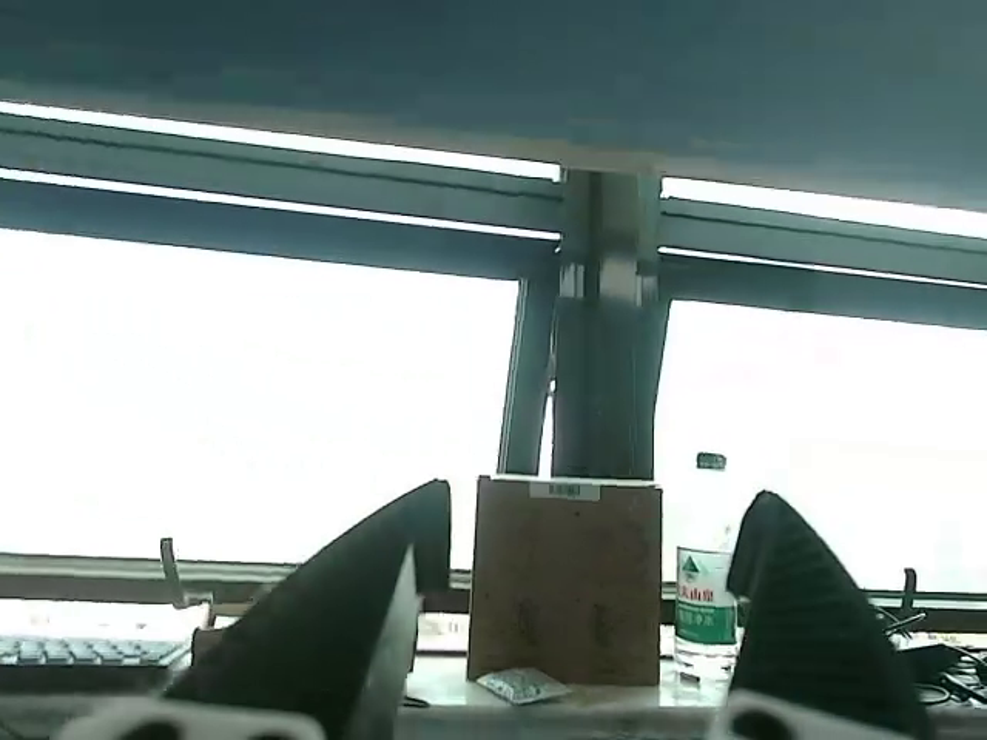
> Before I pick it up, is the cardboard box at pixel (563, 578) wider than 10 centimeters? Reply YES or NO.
YES
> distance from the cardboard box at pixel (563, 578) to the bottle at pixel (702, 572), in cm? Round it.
approximately 14 centimeters
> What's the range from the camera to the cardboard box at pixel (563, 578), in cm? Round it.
approximately 63 centimeters
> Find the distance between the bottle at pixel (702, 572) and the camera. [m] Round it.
approximately 0.67 meters
